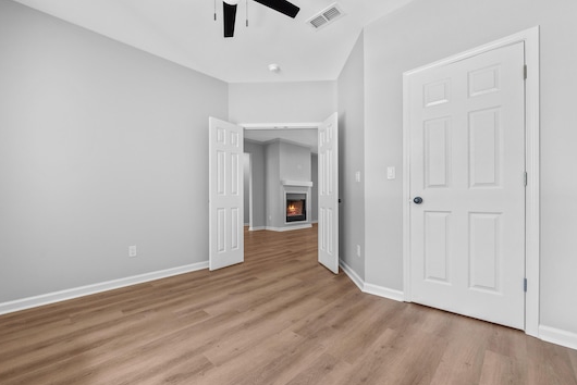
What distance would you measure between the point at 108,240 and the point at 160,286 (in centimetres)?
74

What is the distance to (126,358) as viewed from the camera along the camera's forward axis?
55.5 inches

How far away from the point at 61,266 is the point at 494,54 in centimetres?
405

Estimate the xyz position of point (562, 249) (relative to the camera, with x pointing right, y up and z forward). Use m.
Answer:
(1.73, -0.37, 1.79)

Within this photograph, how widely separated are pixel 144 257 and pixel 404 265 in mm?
2763

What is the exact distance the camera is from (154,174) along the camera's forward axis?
9.55 feet

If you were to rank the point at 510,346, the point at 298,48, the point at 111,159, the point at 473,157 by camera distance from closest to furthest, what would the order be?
the point at 510,346 → the point at 473,157 → the point at 111,159 → the point at 298,48

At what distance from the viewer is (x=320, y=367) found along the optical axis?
1.42m

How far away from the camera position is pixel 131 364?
4.44 feet

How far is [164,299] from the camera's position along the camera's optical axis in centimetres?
229

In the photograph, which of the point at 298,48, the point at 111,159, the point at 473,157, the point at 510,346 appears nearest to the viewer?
the point at 510,346

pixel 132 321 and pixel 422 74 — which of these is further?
pixel 422 74

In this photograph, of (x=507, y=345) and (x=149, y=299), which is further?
(x=149, y=299)

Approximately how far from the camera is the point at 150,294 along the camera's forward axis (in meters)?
2.41

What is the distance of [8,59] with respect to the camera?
1.96m

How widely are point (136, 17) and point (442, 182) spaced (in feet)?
10.5

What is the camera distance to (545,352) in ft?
5.48

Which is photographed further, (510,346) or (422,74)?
(422,74)

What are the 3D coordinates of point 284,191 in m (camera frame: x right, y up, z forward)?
(-0.18, 0.00, 7.52)

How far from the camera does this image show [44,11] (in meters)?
2.16

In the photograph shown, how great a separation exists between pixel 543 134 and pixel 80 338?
3.42 m

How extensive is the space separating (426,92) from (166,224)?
3074 millimetres

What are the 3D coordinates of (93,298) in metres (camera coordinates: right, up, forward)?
(-1.90, -1.03, 2.25)
